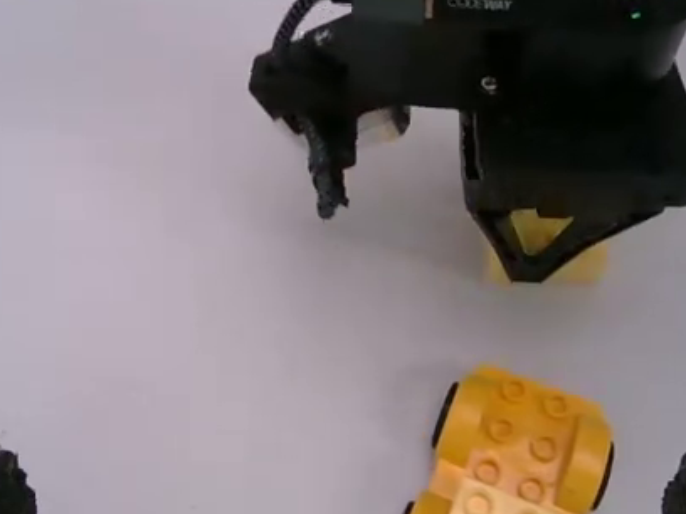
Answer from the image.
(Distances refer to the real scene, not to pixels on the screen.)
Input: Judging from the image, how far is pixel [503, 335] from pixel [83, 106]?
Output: 26.1 cm
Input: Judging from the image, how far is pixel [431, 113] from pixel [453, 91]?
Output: 14.6 cm
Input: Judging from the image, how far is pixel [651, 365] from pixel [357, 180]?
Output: 15.7 cm
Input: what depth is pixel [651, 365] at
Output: 26.9 cm
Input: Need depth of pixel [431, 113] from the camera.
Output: 34.7 cm
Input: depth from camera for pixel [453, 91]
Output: 20.3 cm
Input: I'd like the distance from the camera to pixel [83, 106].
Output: 36.8 cm
